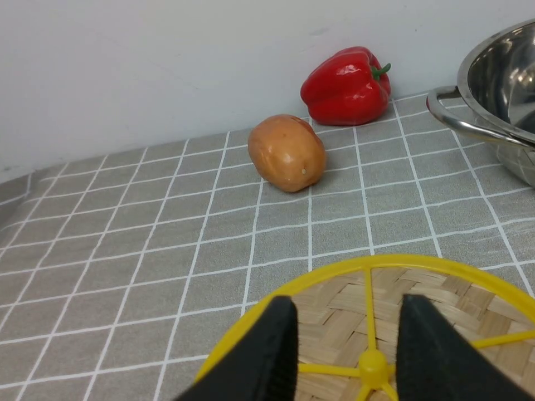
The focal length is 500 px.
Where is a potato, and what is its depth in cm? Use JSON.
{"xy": [286, 150], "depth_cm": 39.4}
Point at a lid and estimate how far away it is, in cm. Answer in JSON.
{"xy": [452, 301], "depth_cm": 28.6}
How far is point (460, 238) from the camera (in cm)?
34.1
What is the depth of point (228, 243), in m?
0.379
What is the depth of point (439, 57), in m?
0.512
